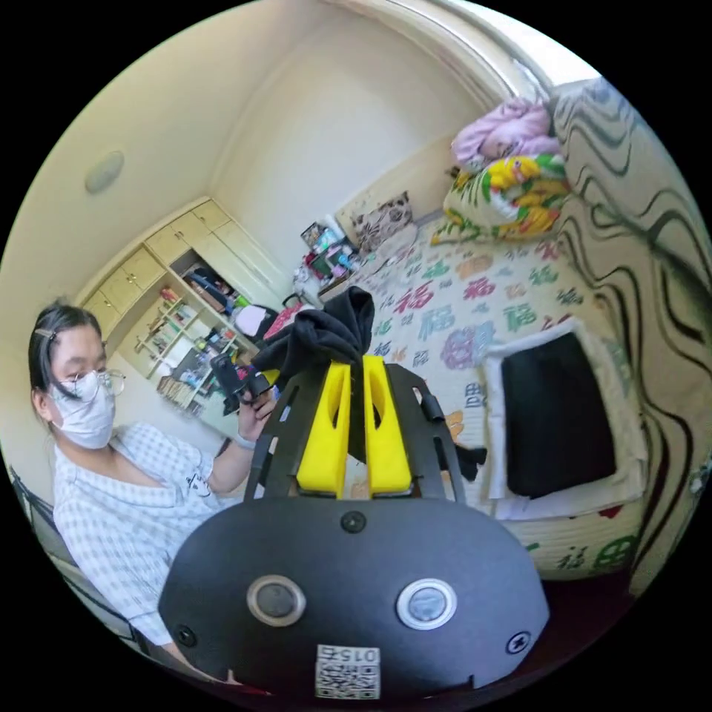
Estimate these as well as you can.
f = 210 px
Which is further off, point (203, 384) or point (340, 190)? point (203, 384)
Which is further off, point (337, 276) or point (387, 529)? point (337, 276)
Which is further off, point (242, 252) or point (418, 268)? point (242, 252)
Could you estimate how far point (199, 412) is from the camera in m? Just the number. 2.0
Point (340, 190) and point (242, 252): distance in m? Just the number. 1.6
dist point (337, 276) to point (203, 384) in m? Just the number. 2.0
